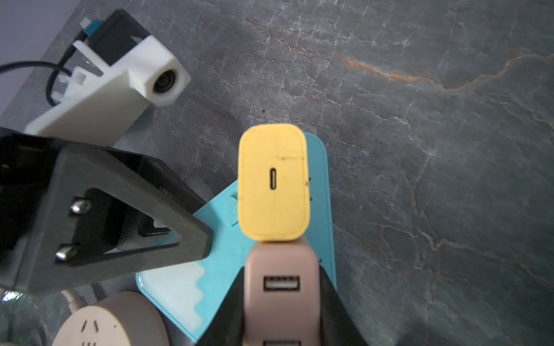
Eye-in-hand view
point (291, 59) distance from the yellow plug located at (273, 182): 13.1cm.
depth reading for point (439, 87): 12.8cm.
point (394, 85) ↔ point (204, 100) distance: 16.0cm.
